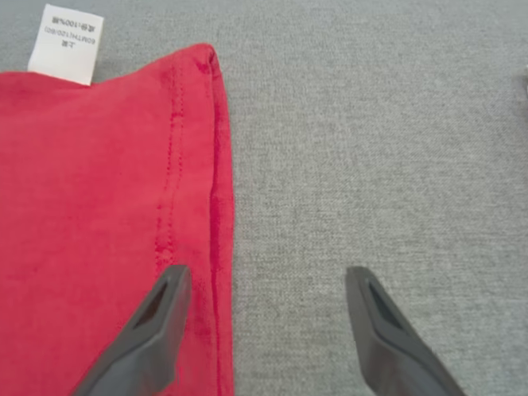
Query: Checking: how far is the white care label seen at (64, 53) from my camera right now?
Options: 172mm | 374mm
Result: 172mm
Query: How wide is the white care label seen at (64, 53), so I know how far to open the claw?
Options: 12mm | 25mm
Result: 25mm
